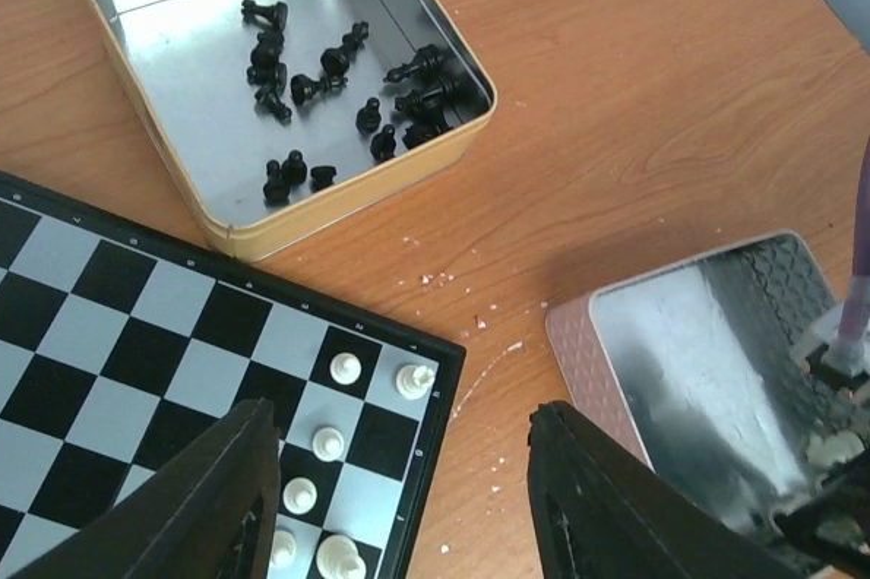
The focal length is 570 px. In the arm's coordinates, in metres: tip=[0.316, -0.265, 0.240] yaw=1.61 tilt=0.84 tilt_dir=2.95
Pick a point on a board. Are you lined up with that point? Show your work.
Board: at (98, 338)
Where the gripper would land, going straight down: (300, 452)
Error right in the image ≈ -0.103 m
Error up in the image ≈ 0.052 m
Image right, in the arm's axes = (cos(yaw), sin(yaw)) = (cos(1.61), sin(1.61)) = (-0.039, 0.999)
Image up, in the arm's axes = (-sin(yaw), cos(yaw)) = (-0.999, -0.039)
Move = error right · image right + error up · image up = -0.103 · (-0.039, 0.999) + 0.052 · (-0.999, -0.039) = (-0.048, -0.105) m
Target = tip + move = (0.316, -0.265) + (-0.048, -0.105) = (0.268, -0.370) m
Distance to move = √((-0.048)² + (-0.105)²) = 0.115 m
Lined up (within 0.02 m)? 0.115 ≥ 0.02, so no
